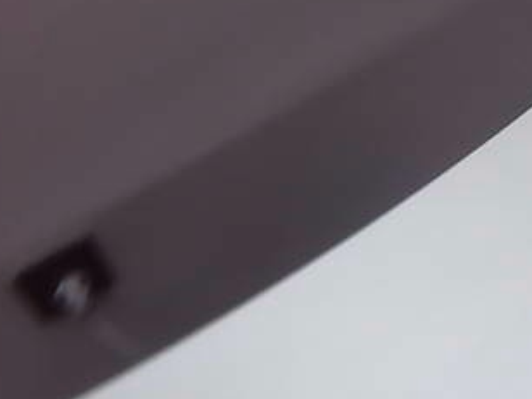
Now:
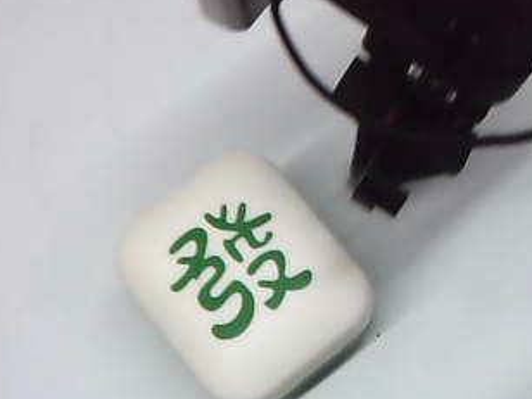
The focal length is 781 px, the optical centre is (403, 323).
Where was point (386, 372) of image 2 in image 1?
out of view
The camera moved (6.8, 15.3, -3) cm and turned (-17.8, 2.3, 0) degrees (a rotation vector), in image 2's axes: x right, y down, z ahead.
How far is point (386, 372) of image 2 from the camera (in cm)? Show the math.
In image 1: out of view, so can't triangulate
Estimated depth ≈ 39.9 cm
